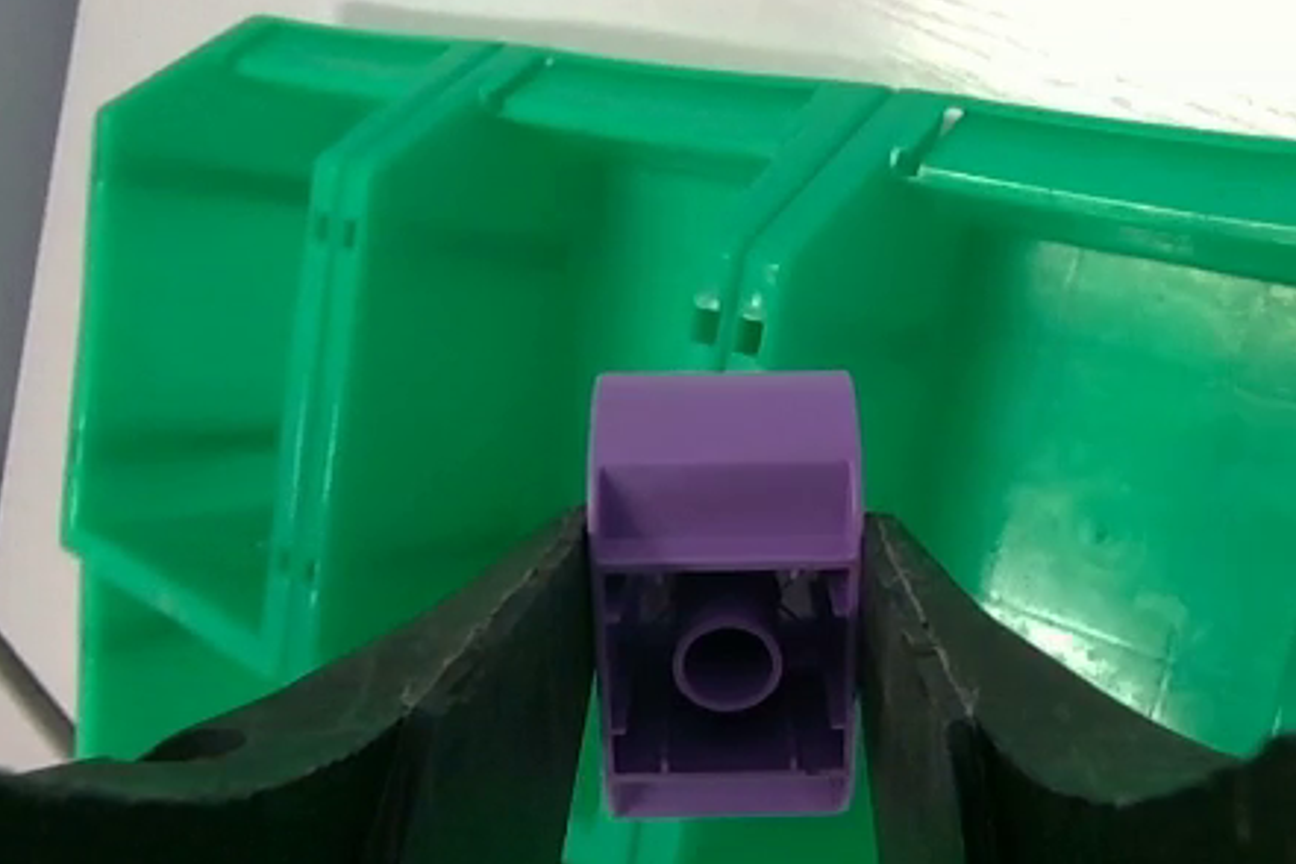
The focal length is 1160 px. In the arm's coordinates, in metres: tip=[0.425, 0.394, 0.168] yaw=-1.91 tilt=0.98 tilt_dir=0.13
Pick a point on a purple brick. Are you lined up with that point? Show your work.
Purple brick: pixel (724, 592)
Spot straight below the gripper: (725, 536)
Gap right in the picture ≈ 0.003 m
Gap up in the picture ≈ -0.006 m
Picture right, in the arm's axes = (cos(yaw), sin(yaw)) = (cos(-1.91), sin(-1.91)) = (-0.333, -0.943)
Picture up, in the arm's axes = (-sin(yaw), cos(yaw)) = (0.943, -0.333)
Move = gap right × picture right + gap up × picture up = 0.003 × (-0.333, -0.943) + (-0.006) × (0.943, -0.333) = (-0.007, -0.001) m
Goal = tip + move = (0.425, 0.394) + (-0.007, -0.001) = (0.418, 0.393) m
Length of the move = √((-0.007)² + (-0.001)²) = 0.007 m
Lined up (within 0.02 m)? 0.007 < 0.02, so yes
